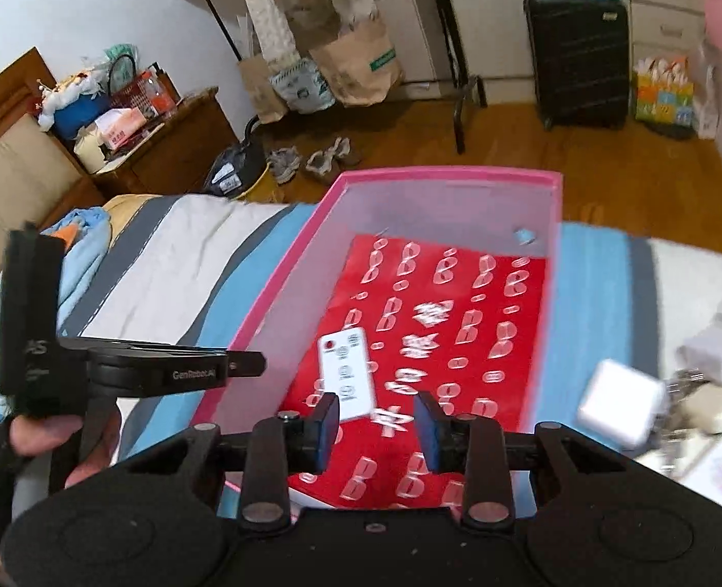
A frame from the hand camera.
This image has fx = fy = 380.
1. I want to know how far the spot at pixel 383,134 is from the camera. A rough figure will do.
~1481 mm.
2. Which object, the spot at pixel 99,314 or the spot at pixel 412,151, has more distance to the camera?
The spot at pixel 412,151.
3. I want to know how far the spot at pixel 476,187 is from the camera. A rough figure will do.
~310 mm.
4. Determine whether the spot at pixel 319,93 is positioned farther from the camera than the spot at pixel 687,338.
Yes.
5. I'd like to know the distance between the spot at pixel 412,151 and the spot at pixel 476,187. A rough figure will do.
~1121 mm.
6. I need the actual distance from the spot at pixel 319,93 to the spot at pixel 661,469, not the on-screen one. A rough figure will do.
~1546 mm.
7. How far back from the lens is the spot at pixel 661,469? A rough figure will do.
~181 mm.
